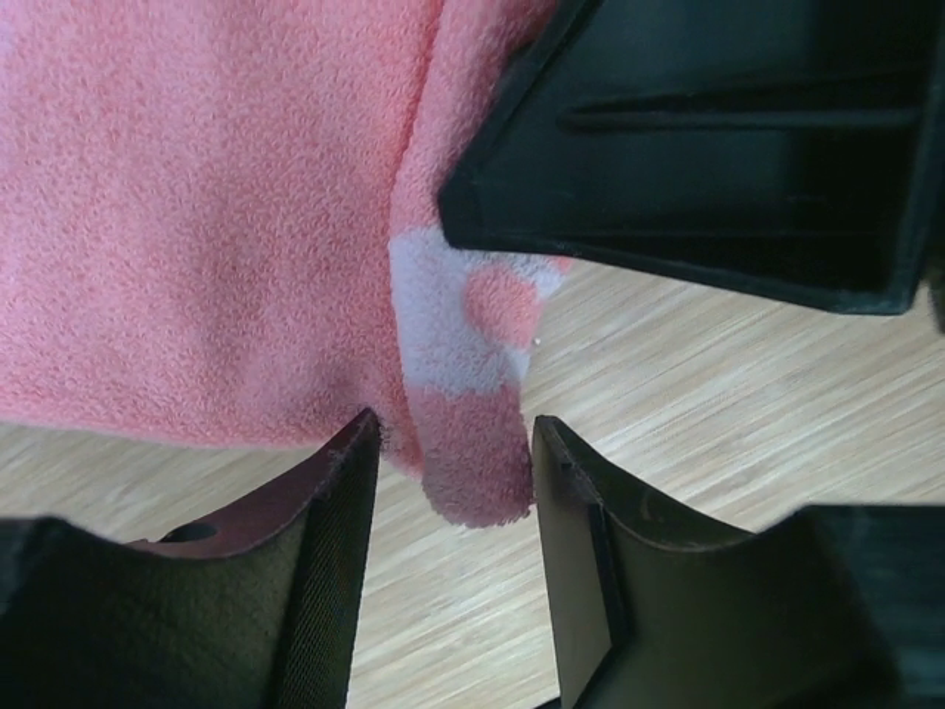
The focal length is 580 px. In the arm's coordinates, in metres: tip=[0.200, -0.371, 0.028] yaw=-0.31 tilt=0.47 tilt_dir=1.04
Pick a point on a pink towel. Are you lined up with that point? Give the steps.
Pink towel: pixel (231, 272)
Going straight down, the gripper lands at: (460, 428)
Error right in the picture ≈ -0.050 m
Error up in the picture ≈ 0.043 m
Picture right, in the arm's axes = (cos(yaw), sin(yaw)) = (cos(-0.31), sin(-0.31)) = (0.952, -0.305)
Picture up, in the arm's axes = (-sin(yaw), cos(yaw)) = (0.305, 0.952)
Move = error right * picture right + error up * picture up = -0.050 * (0.952, -0.305) + 0.043 * (0.305, 0.952) = (-0.034, 0.056) m
Target = tip + move = (0.200, -0.371) + (-0.034, 0.056) = (0.166, -0.315) m
Distance to move = sqrt((-0.034)^2 + 0.056^2) = 0.066 m
Lined up (within 0.02 m)? 0.066 >= 0.02, so no
